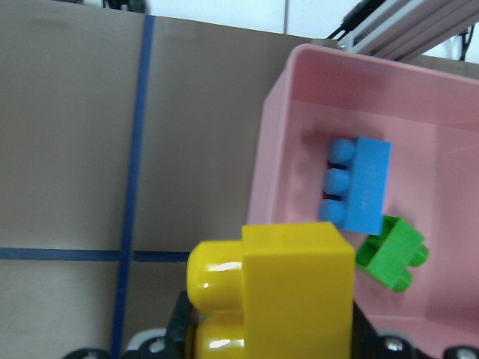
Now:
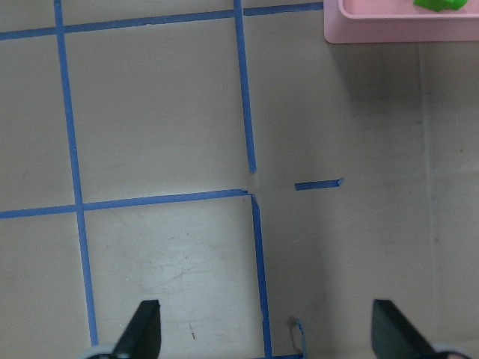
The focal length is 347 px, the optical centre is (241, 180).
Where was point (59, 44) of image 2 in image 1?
out of view
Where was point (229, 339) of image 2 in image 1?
out of view
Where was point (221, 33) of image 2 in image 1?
[100, 277]
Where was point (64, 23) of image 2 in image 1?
out of view
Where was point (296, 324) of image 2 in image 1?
out of view
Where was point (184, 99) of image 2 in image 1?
out of view
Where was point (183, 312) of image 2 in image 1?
out of view
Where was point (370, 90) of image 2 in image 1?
out of view
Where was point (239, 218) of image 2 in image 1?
out of view
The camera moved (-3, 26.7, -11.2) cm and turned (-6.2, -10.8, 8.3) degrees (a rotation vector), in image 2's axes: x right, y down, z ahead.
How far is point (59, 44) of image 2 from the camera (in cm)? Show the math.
Same point in image 1: out of view, so can't triangulate
Depth: about 46.6 cm
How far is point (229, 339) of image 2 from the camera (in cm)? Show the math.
Same point in image 1: out of view, so can't triangulate
Depth: about 48.6 cm
